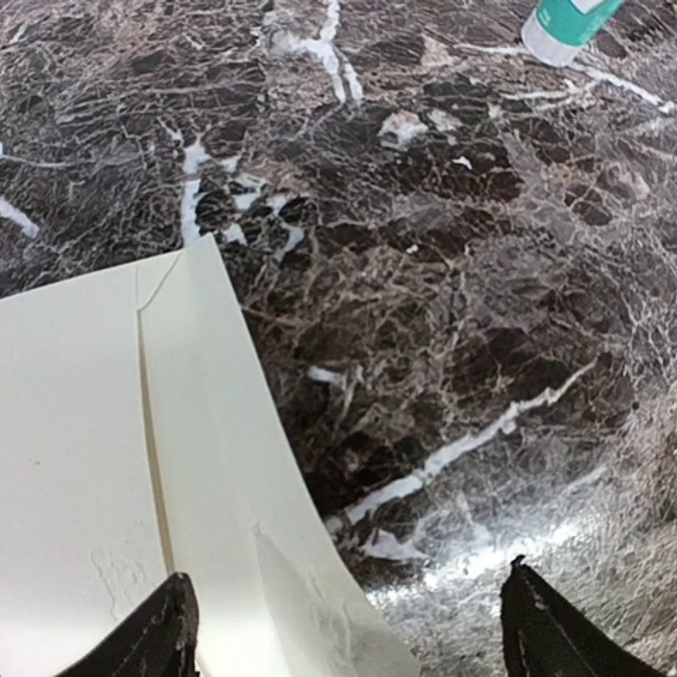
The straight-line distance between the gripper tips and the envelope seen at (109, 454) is 0.08 m.
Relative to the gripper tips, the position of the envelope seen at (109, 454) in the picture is higher.
